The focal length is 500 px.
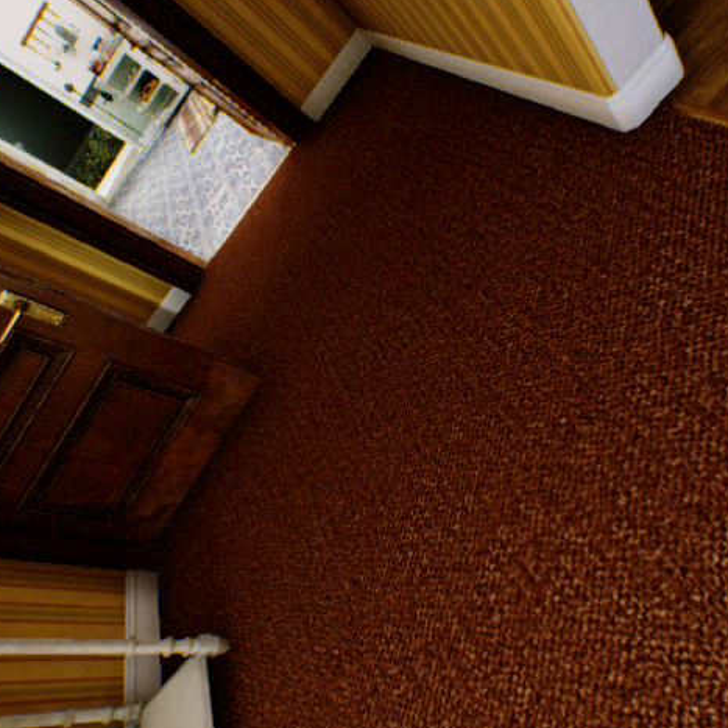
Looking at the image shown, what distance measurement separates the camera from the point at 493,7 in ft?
5.22

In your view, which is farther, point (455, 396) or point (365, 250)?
point (365, 250)

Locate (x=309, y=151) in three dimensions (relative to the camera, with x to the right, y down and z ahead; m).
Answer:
(-0.38, -1.55, 3.59)

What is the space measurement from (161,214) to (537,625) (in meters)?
6.15

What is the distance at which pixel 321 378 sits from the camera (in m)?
2.41

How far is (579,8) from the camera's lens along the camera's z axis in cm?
131

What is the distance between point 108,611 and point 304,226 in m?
2.30

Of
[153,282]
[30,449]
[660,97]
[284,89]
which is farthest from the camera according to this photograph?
[153,282]

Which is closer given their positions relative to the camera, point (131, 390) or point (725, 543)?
point (725, 543)

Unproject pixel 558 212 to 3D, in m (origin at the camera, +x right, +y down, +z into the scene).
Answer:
(0.70, -0.55, 1.72)

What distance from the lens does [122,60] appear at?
7969 millimetres

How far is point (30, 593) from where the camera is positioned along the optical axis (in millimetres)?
2382

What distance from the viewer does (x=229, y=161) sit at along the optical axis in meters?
4.94

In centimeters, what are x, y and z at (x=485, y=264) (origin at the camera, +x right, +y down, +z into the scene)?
(48, -39, 189)

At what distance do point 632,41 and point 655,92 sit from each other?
0.69 ft

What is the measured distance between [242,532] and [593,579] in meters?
1.65

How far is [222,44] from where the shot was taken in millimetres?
3165

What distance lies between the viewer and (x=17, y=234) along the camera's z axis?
11.6 ft

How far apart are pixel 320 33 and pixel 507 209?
7.74ft

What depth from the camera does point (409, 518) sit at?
1724mm

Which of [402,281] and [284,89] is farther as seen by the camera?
[284,89]

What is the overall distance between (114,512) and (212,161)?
3.95 metres

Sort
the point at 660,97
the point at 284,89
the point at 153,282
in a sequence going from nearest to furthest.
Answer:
the point at 660,97 < the point at 284,89 < the point at 153,282
